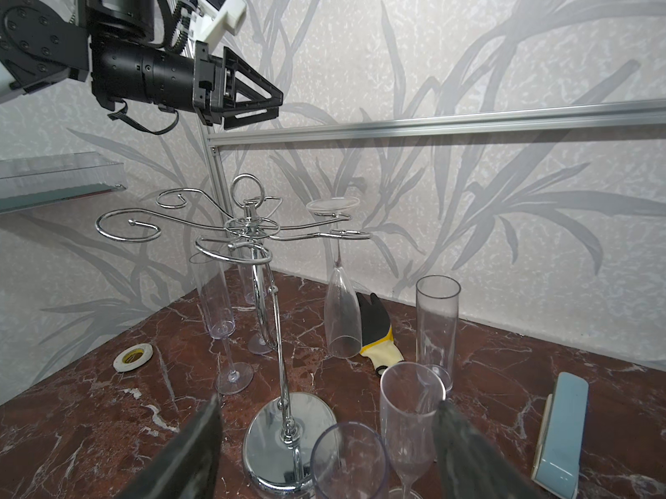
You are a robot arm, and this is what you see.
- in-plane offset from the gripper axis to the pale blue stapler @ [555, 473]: 11 inches right, 11 inches down
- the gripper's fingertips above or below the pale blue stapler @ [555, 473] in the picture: above
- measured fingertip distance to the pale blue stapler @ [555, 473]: 16 inches
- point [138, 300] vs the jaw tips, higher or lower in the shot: higher
